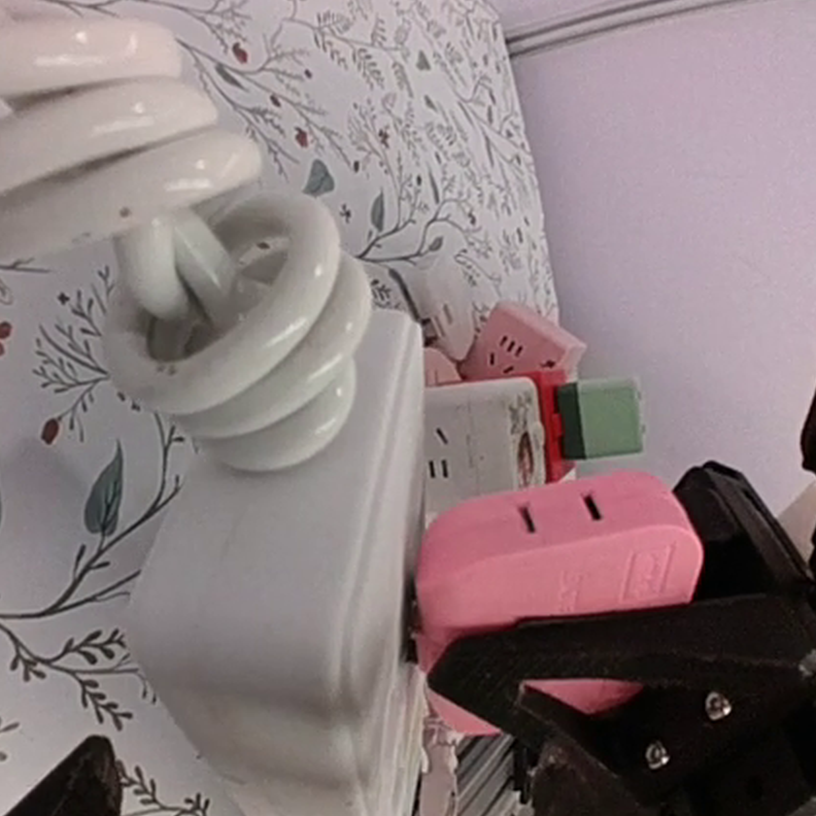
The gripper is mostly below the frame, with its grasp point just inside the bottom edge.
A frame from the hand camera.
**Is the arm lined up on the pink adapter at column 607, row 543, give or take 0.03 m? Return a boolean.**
False

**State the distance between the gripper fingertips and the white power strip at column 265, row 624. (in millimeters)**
36 mm in a straight line.

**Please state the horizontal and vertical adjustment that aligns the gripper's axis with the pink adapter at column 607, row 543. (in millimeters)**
It's 49 mm right and 24 mm up in the gripper's frame.

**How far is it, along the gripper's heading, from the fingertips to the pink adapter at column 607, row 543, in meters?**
0.029 m forward.

